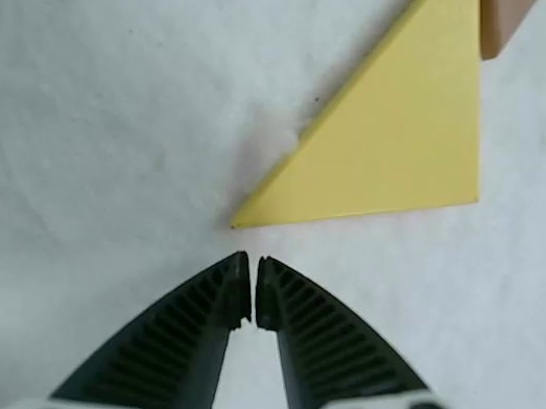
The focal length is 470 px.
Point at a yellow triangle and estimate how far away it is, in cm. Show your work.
Pixel: (399, 146)
Opposite edges: (346, 84), (478, 195)
Size in pixels = sqrt((478 - 346)^2 + (195 - 84)^2) = 172 px
Real size: about 5.2 cm
Distance = focal length * real size / size in pixels = 470 * 5.2 / 172 = 14.2 cm
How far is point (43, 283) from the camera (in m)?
0.13
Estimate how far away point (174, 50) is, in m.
0.13
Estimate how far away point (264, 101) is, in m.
0.13
